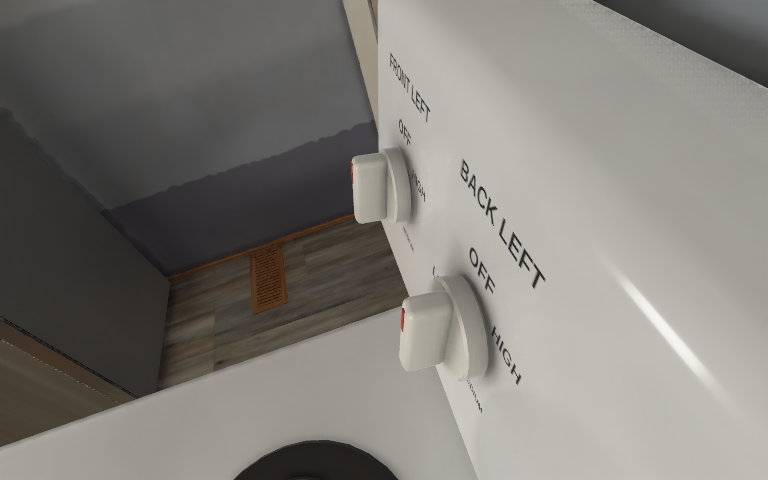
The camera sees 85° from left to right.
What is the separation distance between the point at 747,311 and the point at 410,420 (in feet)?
0.984

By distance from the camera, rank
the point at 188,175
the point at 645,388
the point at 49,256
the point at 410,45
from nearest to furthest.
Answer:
the point at 645,388, the point at 410,45, the point at 49,256, the point at 188,175

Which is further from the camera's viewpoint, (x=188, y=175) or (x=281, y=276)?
(x=281, y=276)

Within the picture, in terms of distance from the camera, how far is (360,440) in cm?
33.1

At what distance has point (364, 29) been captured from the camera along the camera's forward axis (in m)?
1.274

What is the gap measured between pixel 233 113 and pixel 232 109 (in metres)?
0.014

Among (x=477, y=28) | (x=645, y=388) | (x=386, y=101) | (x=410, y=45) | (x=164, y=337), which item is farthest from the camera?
(x=164, y=337)

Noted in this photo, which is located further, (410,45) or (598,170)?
(410,45)

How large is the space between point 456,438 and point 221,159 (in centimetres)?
137.7

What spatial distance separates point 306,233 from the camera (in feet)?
5.851

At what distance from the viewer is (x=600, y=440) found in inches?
3.71

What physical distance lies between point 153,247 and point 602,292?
72.27 inches

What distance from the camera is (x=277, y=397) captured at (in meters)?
0.370

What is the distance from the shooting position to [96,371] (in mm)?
1179

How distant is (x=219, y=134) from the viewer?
1404mm

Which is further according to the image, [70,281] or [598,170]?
[70,281]

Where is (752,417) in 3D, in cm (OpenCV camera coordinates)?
(5.3, 2.6, 6.1)

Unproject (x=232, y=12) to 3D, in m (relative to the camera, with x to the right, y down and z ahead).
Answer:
(-0.421, -0.632, 1.170)

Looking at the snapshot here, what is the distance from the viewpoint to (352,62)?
1.350 metres

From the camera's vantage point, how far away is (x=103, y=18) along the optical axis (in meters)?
1.105

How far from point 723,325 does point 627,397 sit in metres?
0.025

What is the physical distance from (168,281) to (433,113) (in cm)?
181.8

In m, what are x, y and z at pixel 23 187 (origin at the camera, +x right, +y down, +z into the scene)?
(-0.983, -0.143, 1.149)
